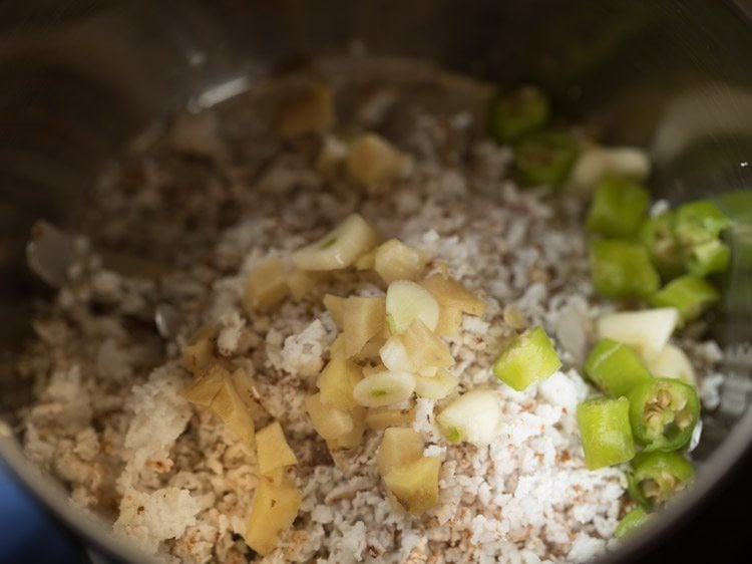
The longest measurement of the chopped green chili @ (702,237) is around 0.012 metres.
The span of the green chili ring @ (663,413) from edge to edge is 0.011 metres.
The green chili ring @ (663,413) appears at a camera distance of 0.204 metres.
